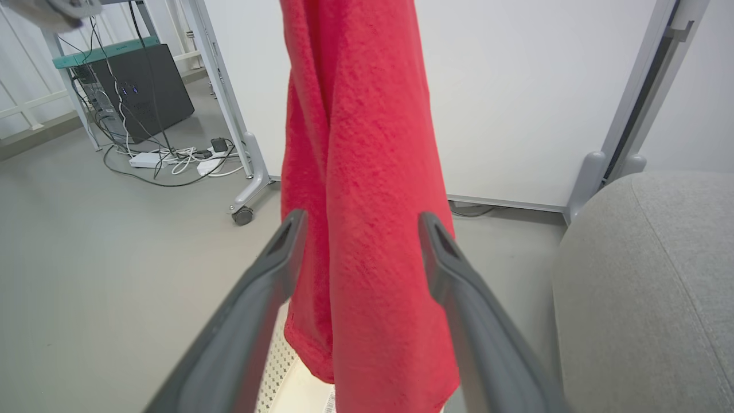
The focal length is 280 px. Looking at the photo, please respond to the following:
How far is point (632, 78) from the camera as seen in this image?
51.4cm

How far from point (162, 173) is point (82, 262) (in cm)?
52.8

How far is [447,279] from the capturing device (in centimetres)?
7.7

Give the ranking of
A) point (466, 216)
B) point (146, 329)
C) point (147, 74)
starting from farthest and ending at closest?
1. point (147, 74)
2. point (466, 216)
3. point (146, 329)

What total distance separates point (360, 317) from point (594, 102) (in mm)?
691

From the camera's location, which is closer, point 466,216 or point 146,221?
point 466,216

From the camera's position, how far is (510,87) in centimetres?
59.5

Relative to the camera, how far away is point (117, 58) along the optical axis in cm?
132.6

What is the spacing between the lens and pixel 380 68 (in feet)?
0.38

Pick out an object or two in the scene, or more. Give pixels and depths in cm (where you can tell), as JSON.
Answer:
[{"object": "red clothing", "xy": [367, 143], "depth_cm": 12.2}, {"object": "dark box", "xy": [152, 86], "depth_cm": 158.4}, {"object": "basket", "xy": [274, 366]}]

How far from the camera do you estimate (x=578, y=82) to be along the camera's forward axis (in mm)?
549

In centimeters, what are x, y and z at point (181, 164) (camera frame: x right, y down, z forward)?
(-87.1, -18.8, 131.9)

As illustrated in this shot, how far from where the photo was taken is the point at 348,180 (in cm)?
12.5

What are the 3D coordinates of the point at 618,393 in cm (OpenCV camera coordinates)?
(24.0, 18.0, 24.8)

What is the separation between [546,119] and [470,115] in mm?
161

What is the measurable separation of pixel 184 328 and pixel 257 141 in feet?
1.89

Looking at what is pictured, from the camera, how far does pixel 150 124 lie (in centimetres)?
161.7

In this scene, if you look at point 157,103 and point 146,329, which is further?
point 157,103
